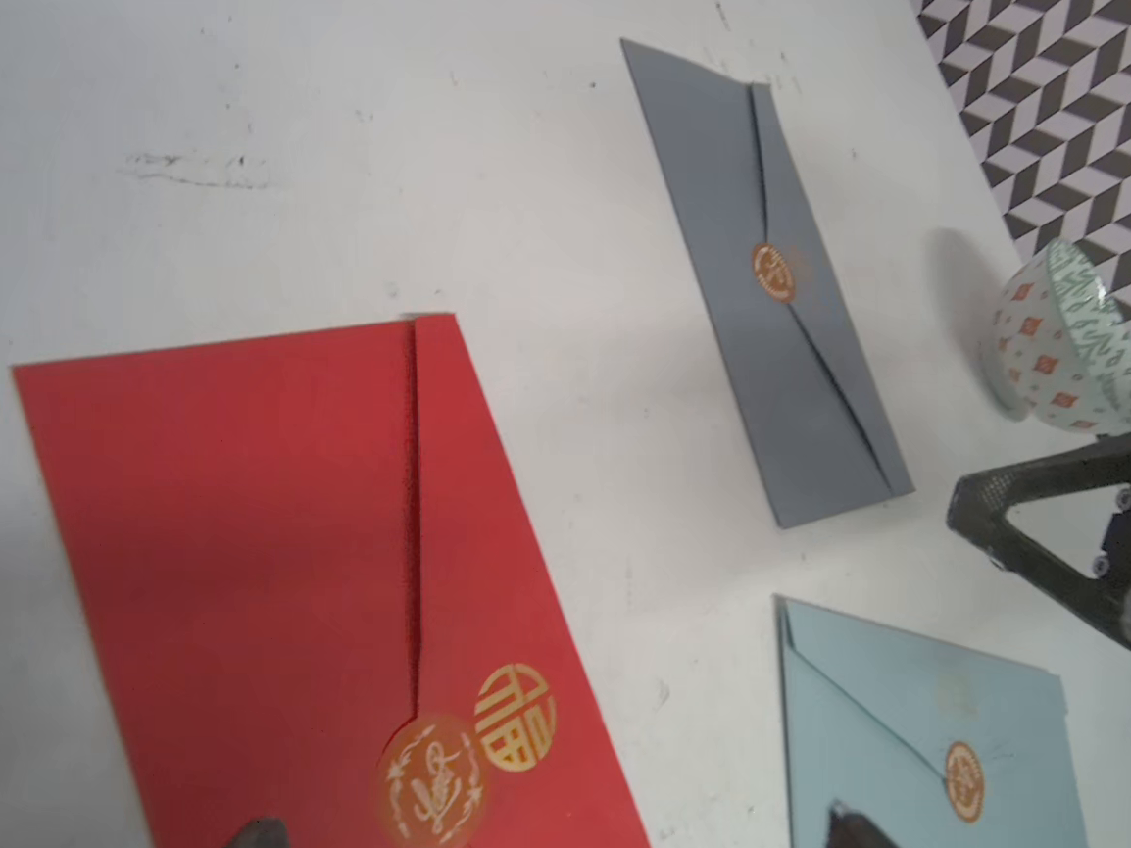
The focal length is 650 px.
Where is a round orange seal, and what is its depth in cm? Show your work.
Location: (431, 780)
Edge pixels: (376, 798), (484, 774)
Apparent size = √((484 − 376)² + (798 − 774)²) = 111 px
Actual size ≈ 2.9 cm
Distance from the camera = focal length × actual size ÷ apparent size = 650 × 2.9 ÷ 111 = 17.0 cm
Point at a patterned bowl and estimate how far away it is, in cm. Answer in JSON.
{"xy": [1058, 356], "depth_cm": 36.8}
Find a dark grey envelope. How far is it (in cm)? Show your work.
Location: (830, 462)
Edge pixels: (683, 60), (847, 510)
Apparent size = √((847 − 683)² + (510 − 60)²) = 479 px
Actual size ≈ 23.0 cm
Distance from the camera = focal length × actual size ÷ apparent size = 650 × 23.0 ÷ 479 = 31.2 cm
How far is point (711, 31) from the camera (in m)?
0.373
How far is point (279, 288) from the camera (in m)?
0.187
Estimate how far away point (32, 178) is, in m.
0.161
